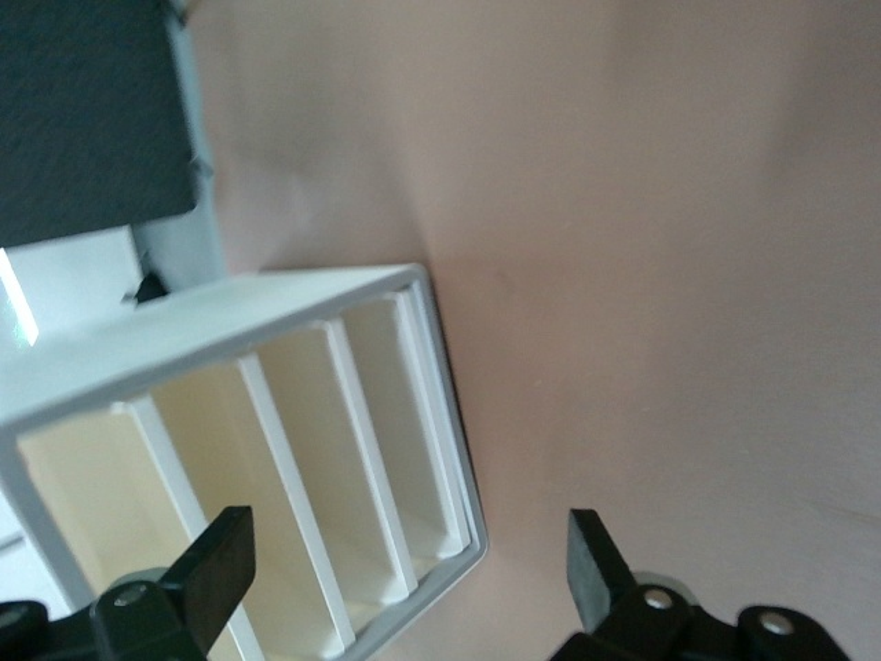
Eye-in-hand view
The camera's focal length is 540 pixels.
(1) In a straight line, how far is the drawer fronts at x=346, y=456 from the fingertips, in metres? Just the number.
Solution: 0.263
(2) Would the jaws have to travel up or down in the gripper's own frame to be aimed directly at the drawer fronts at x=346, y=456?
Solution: down
